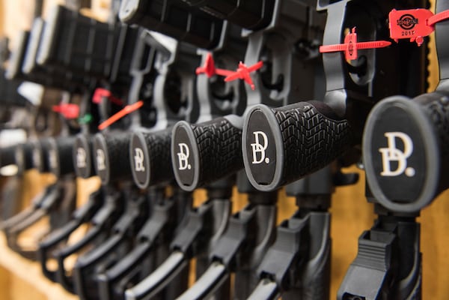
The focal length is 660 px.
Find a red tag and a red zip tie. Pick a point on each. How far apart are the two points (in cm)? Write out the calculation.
Red tag: pixel (410, 25), depth ≈ 43.1 cm
Red zip tie: pixel (353, 46), depth ≈ 45.6 cm
Gap across the image ≈ 3.3 cm
Depth gap = 45.6 - 43.1 = 2.5 cm
Distance = √(gap across the image² + depth gap²) = √(3.3² + 2.5²) = 4.1 cm
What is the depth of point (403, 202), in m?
0.363
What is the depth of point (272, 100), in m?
0.542
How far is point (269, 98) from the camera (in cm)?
54.1
